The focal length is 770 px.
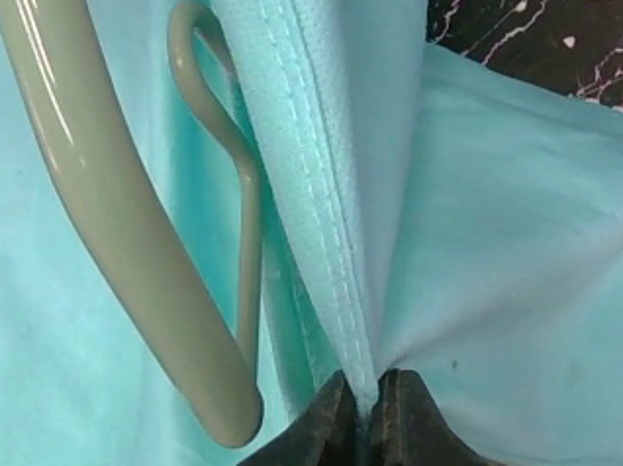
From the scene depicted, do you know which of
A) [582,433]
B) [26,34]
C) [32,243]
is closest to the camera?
[26,34]

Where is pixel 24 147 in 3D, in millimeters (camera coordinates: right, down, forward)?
(-139, -41, 402)

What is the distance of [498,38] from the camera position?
12.87 inches

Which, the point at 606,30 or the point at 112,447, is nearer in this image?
the point at 606,30

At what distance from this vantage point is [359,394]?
134mm

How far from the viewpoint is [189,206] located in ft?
1.147

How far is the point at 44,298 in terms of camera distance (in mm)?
388

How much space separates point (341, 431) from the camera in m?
0.116

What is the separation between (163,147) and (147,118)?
0.017 m

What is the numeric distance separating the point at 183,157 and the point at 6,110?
11.2cm

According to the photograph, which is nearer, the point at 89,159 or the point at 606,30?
the point at 89,159

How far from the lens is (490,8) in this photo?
0.331m

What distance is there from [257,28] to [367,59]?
0.247ft

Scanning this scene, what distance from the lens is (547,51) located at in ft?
1.040

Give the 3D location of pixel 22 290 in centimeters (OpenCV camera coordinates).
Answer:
(-13.9, 2.9, 39.4)

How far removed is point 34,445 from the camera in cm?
37.8

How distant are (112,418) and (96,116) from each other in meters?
0.267
